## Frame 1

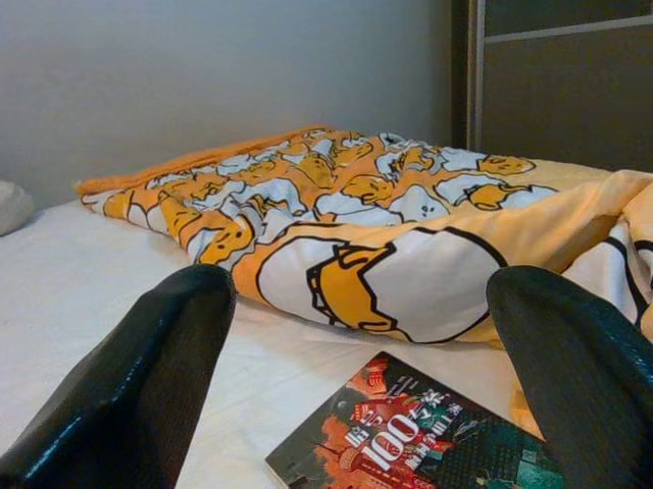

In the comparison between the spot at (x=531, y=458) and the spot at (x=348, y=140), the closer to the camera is the spot at (x=531, y=458).
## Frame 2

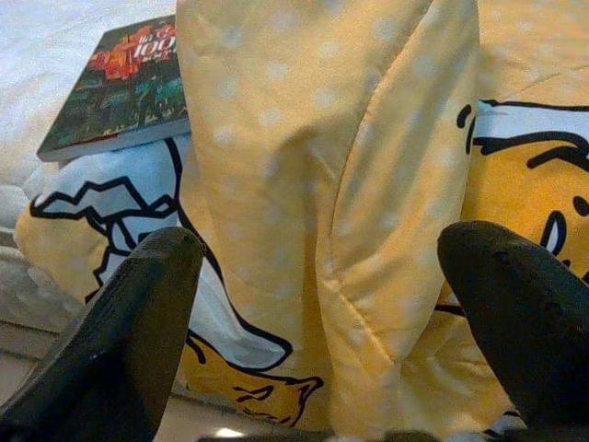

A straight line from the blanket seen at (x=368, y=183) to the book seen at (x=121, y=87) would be 253 millimetres long.
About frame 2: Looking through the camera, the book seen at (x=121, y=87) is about 329 millimetres away.
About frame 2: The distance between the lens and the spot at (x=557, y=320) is 64 millimetres.
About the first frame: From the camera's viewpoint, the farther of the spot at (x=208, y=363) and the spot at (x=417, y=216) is the spot at (x=417, y=216).
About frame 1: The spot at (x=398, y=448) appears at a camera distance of 304 millimetres.
